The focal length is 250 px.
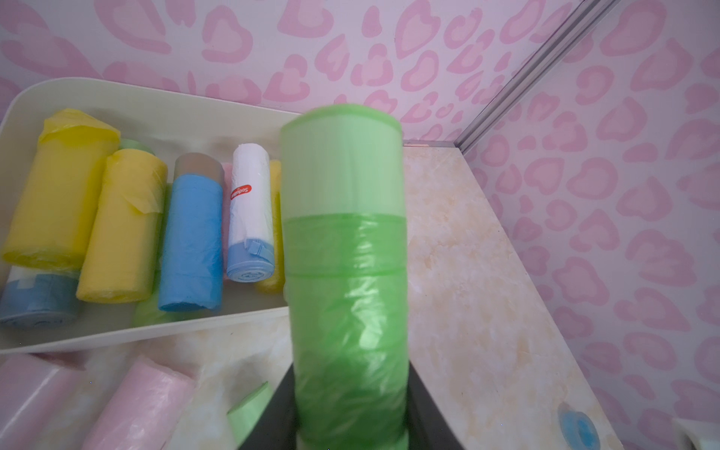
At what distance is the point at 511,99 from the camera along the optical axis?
0.539 m

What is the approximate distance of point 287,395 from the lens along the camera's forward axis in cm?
7.2

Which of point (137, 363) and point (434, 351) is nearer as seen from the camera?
point (137, 363)

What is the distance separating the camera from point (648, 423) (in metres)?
0.433

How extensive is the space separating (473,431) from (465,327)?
0.407 ft

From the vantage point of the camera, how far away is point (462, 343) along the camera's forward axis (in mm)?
382

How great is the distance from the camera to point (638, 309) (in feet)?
1.409

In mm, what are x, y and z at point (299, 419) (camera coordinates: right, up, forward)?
(-15, -51, 71)

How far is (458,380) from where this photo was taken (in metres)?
0.354

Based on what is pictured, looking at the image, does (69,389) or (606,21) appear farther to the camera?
(606,21)

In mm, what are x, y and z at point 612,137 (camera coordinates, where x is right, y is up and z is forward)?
(450, 140, 432)

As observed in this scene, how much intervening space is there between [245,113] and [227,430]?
33.8 centimetres

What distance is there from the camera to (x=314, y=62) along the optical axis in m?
0.365

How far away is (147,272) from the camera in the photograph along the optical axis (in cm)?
21.7

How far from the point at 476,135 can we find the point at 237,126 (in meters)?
0.542

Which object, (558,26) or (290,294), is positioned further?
(558,26)

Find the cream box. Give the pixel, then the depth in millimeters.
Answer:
(116, 335), 189 millimeters

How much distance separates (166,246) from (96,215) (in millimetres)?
59
